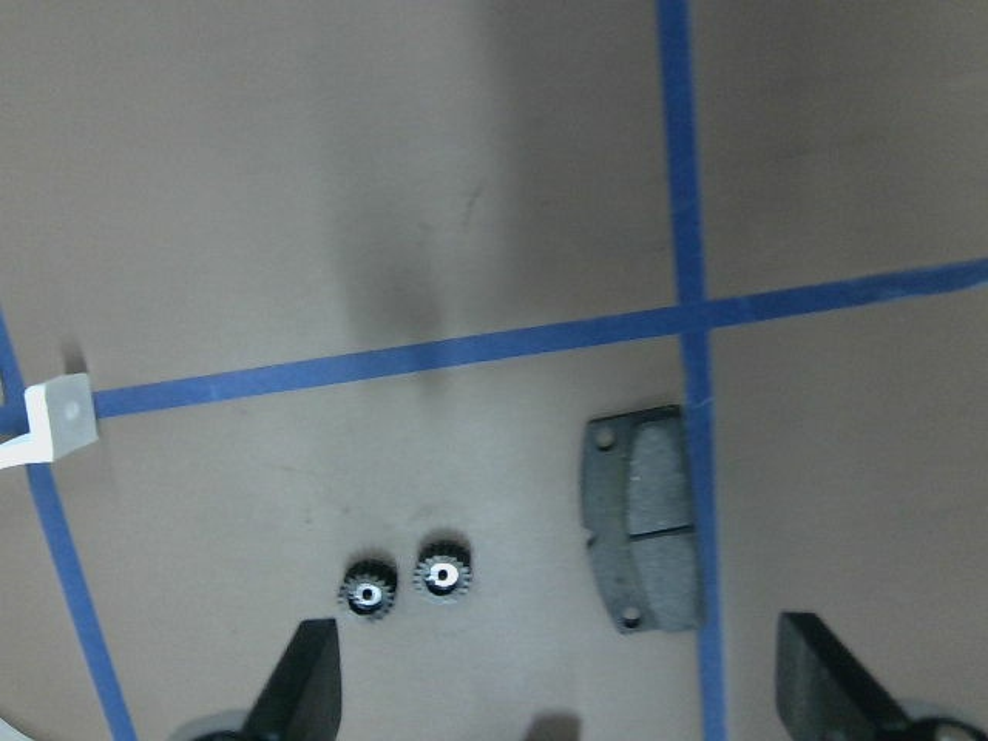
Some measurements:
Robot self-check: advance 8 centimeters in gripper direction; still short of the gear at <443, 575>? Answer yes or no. Yes.
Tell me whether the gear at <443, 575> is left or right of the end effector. Left.
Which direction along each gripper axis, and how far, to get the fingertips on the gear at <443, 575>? Left 3.4 centimeters; down 3.1 centimeters; forward 10.6 centimeters.
